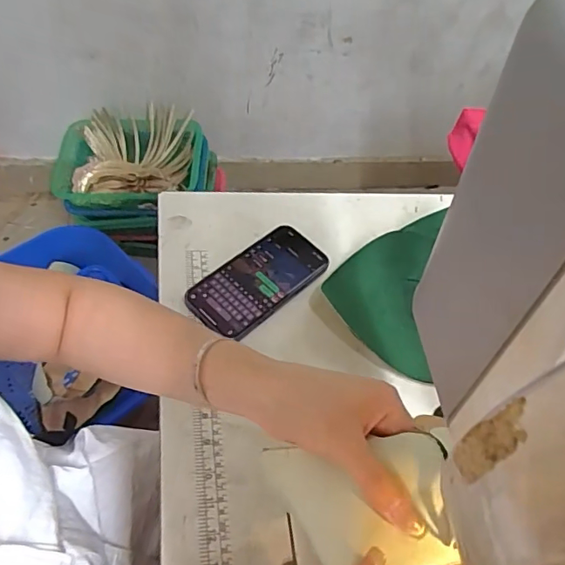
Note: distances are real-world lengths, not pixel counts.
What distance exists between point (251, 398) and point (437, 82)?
1.51 meters

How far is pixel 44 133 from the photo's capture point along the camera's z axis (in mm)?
1537

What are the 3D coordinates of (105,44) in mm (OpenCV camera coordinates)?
(-488, -654, 1418)

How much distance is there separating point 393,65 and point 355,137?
265 millimetres

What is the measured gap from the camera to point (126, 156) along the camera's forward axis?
1445mm

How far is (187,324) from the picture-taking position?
40.1 cm

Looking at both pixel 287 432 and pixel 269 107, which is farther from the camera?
pixel 269 107

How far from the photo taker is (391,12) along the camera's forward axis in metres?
1.39

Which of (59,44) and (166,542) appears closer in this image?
(166,542)

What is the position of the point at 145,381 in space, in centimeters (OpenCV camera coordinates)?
(-10.8, 7.8, 40.7)

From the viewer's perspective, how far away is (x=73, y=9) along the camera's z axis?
1.36m

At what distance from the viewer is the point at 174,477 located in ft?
1.50

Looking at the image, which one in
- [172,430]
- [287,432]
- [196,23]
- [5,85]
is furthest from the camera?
[5,85]

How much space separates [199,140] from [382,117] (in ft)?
2.06

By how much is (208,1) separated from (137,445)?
1110 millimetres

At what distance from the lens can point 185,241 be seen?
61.0cm

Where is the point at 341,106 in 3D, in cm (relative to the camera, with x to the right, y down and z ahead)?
(18.3, -54.7, 160.4)

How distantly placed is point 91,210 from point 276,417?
3.823 feet

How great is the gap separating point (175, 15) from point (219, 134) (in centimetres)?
36.6

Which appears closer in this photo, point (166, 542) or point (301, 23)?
point (166, 542)

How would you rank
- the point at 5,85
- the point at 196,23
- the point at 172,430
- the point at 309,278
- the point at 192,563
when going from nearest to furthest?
1. the point at 192,563
2. the point at 172,430
3. the point at 309,278
4. the point at 196,23
5. the point at 5,85

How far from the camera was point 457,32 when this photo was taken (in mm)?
1454

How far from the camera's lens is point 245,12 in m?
1.30
